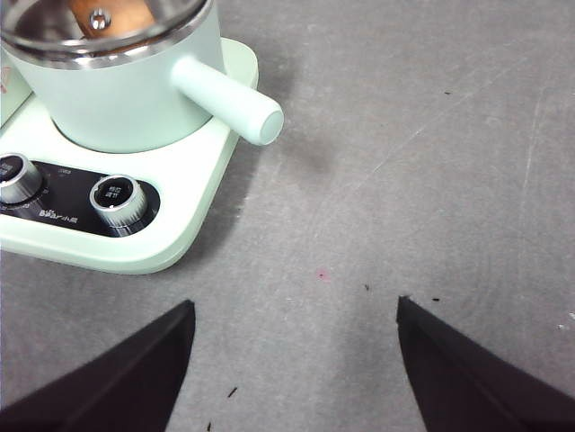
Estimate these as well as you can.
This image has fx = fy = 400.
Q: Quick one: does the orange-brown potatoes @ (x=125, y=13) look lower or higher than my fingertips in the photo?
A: Higher.
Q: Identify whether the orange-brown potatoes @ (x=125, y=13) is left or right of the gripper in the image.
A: left
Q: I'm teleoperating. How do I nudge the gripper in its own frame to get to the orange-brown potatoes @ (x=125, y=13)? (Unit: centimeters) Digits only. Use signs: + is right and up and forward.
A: [-11.1, 9.8, 19.0]
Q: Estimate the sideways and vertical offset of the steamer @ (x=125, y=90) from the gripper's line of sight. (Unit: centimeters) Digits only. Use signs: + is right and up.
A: [-11.6, 5.0]
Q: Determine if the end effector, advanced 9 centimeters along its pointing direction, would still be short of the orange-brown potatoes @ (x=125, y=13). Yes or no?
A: Yes.
